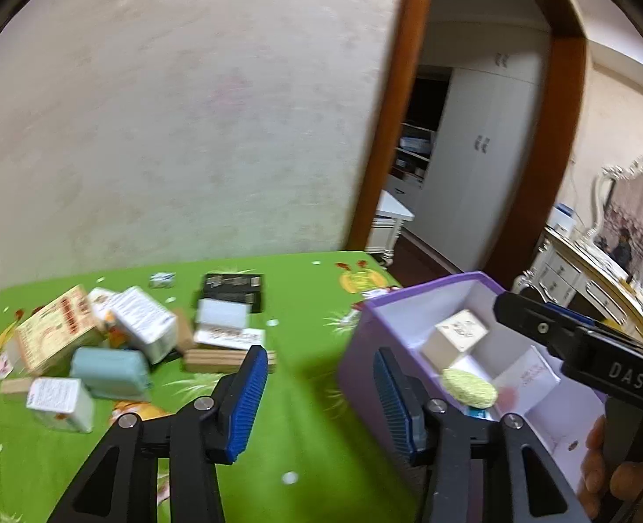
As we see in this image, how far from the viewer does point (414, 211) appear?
7.638 ft

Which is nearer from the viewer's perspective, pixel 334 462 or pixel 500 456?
pixel 500 456

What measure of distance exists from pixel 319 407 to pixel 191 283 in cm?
26.0

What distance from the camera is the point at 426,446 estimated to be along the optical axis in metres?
0.06

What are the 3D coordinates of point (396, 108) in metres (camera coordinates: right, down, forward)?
(0.139, -0.285, 0.427)

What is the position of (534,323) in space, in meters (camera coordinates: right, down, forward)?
(0.110, 0.029, 0.103)

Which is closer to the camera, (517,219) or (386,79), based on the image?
(386,79)

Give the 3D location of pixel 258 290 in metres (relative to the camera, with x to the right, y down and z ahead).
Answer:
(-0.081, 0.037, 0.335)

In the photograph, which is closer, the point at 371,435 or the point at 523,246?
the point at 371,435

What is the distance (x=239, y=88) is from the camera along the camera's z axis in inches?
12.62

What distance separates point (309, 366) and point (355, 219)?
0.34 meters

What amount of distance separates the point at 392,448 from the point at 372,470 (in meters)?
0.03

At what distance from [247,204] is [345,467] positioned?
1.312ft

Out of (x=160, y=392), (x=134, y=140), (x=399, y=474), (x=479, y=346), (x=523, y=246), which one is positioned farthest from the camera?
(x=523, y=246)

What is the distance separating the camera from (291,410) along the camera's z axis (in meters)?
0.24

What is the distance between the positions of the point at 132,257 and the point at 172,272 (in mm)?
83

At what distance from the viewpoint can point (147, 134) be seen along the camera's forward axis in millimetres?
292

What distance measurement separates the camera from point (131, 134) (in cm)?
27.9

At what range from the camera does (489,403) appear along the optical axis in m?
0.24

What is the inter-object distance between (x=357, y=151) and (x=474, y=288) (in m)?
0.32

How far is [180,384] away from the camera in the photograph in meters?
0.23

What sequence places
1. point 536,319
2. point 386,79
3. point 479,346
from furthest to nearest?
point 386,79 → point 479,346 → point 536,319

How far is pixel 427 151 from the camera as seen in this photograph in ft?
7.17
